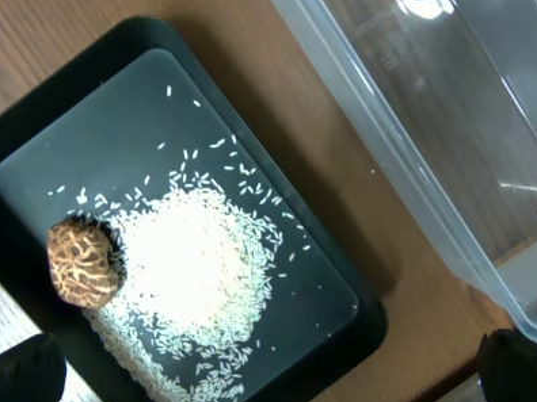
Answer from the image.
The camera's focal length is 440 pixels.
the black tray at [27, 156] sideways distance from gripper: 6.9 inches to the left
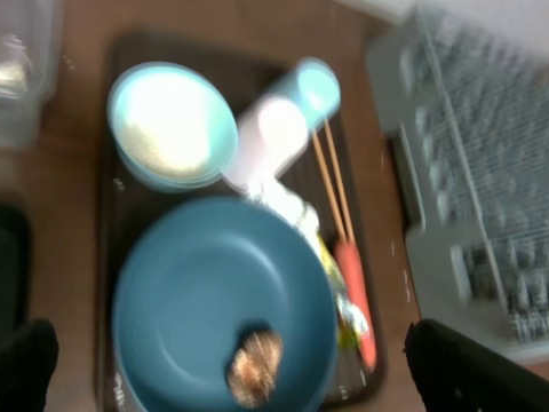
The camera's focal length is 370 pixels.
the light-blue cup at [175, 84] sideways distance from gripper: 2.3 inches to the left
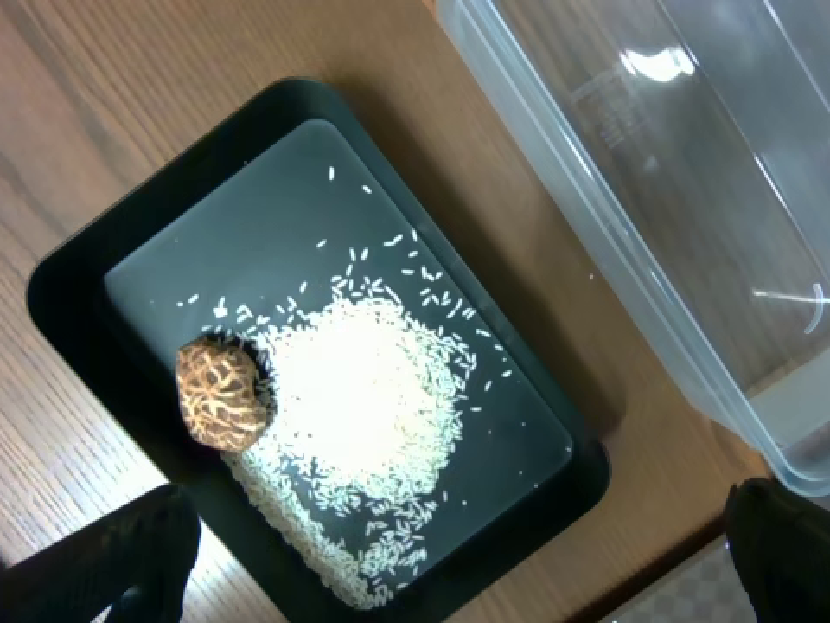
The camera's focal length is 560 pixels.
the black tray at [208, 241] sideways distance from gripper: 5.6 inches to the left
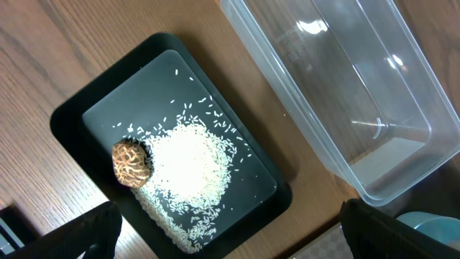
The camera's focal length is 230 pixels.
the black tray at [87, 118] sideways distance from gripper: 7.7 inches to the left
